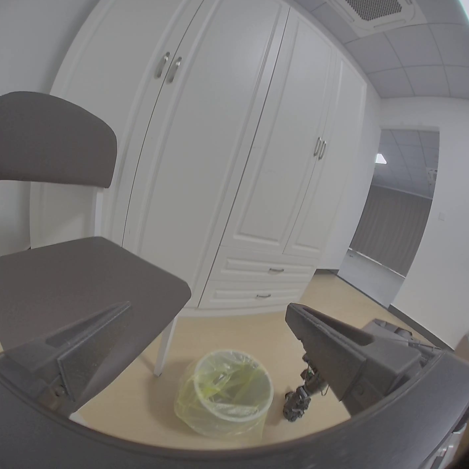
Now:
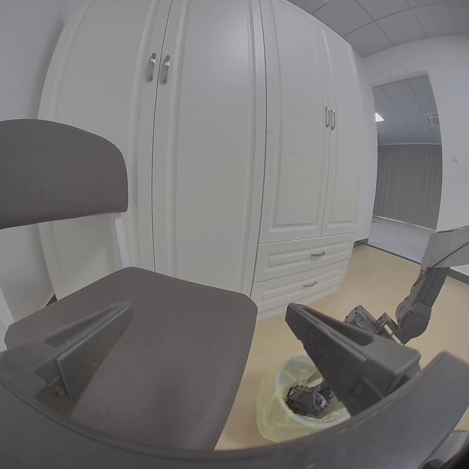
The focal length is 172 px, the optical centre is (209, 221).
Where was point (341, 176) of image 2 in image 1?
[317, 205]
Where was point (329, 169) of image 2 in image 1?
[306, 195]
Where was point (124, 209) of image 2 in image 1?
[107, 186]
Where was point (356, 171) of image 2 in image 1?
[333, 204]
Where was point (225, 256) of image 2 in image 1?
[186, 248]
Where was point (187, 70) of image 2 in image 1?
[194, 75]
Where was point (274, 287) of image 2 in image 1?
[227, 289]
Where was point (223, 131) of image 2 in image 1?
[211, 138]
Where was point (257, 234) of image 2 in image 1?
[220, 237]
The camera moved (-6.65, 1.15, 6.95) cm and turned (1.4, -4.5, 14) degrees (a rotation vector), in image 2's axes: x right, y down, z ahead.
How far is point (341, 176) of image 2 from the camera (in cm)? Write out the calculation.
Same point in image 1: (317, 205)
Lens distortion: too large to triangulate
Depth by eye ≈ 76.4 cm
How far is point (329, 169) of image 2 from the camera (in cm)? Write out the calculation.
Same point in image 1: (306, 195)
Lens distortion: too large to triangulate
Depth by eye ≈ 72.2 cm
